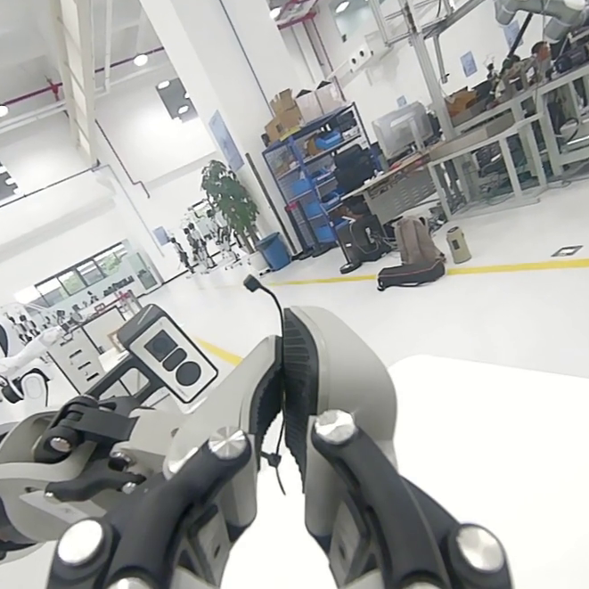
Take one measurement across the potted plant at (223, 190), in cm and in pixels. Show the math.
Real span ~ 114.1 cm
Edges: (204, 167), (256, 231)
Span in the image = sqrt((256 - 204)**2 + (231 - 167)**2) = 82 px
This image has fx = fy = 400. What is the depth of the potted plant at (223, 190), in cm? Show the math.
Depth = focal length * real span / span in the image = 400 * 114.1 / 82 = 556.6 cm
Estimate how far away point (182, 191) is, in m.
7.302
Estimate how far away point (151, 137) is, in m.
7.146
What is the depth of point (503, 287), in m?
2.370
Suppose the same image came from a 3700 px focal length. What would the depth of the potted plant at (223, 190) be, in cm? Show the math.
Depth = focal length * real span / span in the image = 3700 * 114.1 / 82 = 5148.4 cm
